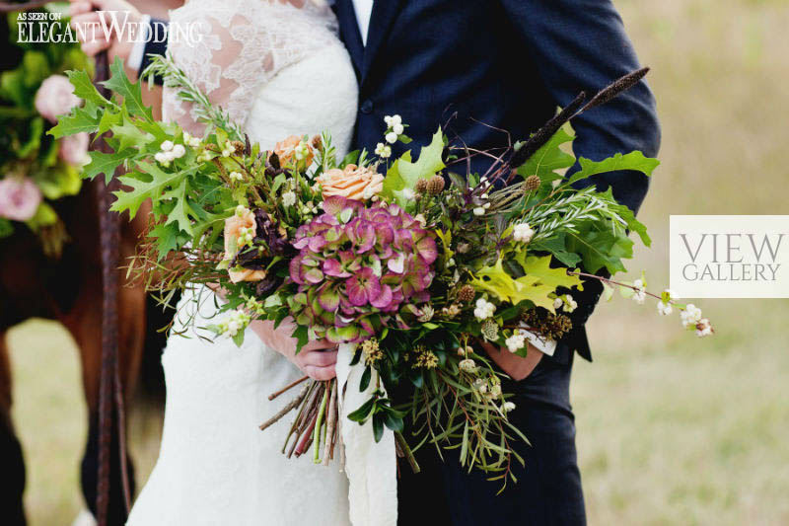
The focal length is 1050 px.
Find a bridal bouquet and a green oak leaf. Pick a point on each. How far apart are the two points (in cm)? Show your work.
Bridal bouquet: at (378, 256), depth ~ 131.8 cm
Green oak leaf: at (615, 165), depth ~ 144.2 cm
Difference across the image ~ 34.8 cm
Depth difference = 144.2 - 131.8 = 12.4 cm
Straight-line distance = sqrt(difference across the image**2 + depth difference**2) = sqrt(34.8**2 + 12.4**2) = 36.9 cm
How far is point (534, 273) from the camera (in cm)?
138.7
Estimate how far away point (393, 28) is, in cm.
162.2
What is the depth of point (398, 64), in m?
1.644
